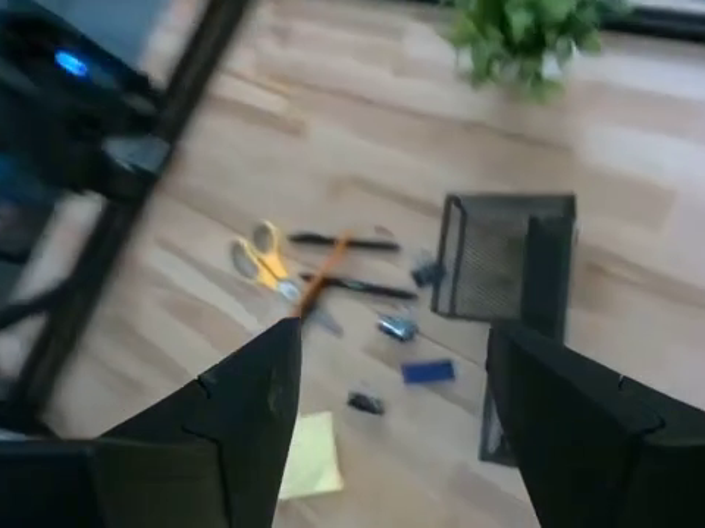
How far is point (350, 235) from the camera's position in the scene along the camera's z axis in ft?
1.798

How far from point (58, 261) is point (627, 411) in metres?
0.867

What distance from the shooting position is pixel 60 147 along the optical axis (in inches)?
14.87

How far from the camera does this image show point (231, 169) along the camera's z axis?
2.145 ft

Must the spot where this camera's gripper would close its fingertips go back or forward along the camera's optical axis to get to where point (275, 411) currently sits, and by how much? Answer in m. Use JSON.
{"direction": "back", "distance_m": 0.028}

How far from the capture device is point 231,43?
28.26 inches

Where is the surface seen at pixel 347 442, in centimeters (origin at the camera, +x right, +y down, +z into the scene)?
(-0.5, 18.3, 49.1)

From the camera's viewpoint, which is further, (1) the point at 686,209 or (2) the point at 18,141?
(1) the point at 686,209

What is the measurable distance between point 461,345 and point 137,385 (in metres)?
0.434

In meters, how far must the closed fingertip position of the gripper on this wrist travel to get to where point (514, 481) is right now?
0.377

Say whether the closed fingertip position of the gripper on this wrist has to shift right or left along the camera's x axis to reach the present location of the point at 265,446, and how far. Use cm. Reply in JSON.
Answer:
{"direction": "left", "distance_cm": 2.6}

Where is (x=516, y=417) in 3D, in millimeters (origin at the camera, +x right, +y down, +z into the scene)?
(32, 30, 94)

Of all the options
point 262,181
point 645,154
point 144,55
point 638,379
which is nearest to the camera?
point 638,379

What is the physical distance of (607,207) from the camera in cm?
43.8

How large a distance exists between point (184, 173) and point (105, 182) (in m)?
0.106

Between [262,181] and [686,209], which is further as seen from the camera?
[262,181]

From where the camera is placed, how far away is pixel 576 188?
454mm

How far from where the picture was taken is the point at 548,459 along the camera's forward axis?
0.081 meters

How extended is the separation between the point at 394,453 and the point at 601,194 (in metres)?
0.318

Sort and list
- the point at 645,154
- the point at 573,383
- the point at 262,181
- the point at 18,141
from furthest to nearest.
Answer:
the point at 262,181 > the point at 645,154 > the point at 18,141 > the point at 573,383

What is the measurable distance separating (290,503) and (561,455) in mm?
489

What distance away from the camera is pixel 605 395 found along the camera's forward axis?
0.071m

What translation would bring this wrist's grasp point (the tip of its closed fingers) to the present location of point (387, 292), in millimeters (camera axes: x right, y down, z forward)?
(25, 12, 399)

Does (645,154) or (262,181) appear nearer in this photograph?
(645,154)

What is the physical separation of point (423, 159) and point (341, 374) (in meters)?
0.253

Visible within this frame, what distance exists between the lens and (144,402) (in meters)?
0.623

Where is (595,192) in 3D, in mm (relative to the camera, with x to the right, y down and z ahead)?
(229, -67, 446)
